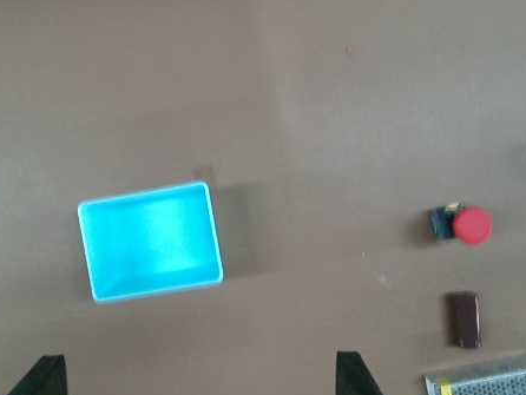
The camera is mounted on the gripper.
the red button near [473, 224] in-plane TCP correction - right: 25.9 cm, up: 0.1 cm
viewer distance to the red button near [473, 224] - 47.0 cm
